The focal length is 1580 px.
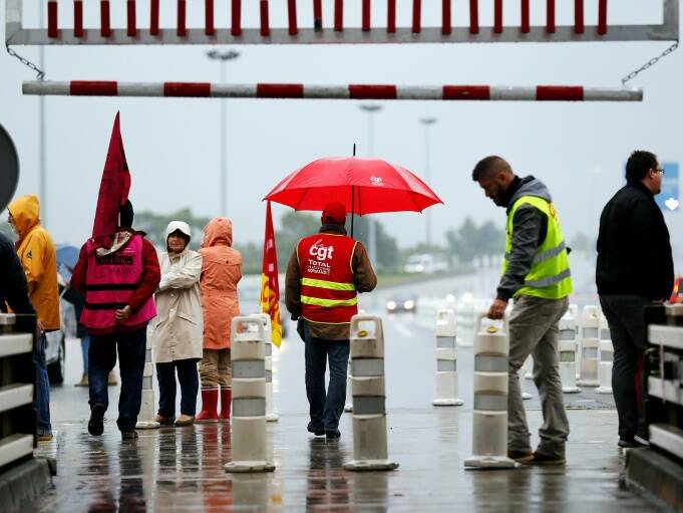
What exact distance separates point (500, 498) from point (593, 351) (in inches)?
465

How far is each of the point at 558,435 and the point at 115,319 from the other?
4081 mm

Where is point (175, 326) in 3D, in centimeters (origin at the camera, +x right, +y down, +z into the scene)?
(-158, 67, 1500)

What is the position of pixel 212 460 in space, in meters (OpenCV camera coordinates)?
(-0.95, 1.50, 11.61)

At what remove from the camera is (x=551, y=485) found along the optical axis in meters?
9.67

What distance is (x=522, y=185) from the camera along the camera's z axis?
10.9 meters

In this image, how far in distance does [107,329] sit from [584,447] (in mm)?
4042

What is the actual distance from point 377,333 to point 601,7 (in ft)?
9.85

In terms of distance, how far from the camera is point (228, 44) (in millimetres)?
11861

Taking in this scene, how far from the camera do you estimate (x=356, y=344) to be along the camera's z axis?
10.7 m

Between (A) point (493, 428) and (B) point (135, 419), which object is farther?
(B) point (135, 419)

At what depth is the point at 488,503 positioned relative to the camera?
8882 mm

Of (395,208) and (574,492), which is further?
(395,208)

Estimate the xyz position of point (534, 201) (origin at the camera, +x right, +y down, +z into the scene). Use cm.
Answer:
(130, -37, 1069)

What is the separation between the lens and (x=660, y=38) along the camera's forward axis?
1163 cm

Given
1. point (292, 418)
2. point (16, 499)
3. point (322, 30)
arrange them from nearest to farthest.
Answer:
point (16, 499) → point (322, 30) → point (292, 418)

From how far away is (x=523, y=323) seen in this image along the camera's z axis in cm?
1078

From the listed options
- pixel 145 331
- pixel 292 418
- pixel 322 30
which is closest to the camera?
pixel 322 30

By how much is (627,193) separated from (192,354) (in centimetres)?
501

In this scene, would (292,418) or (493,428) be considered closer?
(493,428)

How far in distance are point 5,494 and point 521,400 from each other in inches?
150

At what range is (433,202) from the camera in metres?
15.0

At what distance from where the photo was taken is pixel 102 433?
13.9 metres
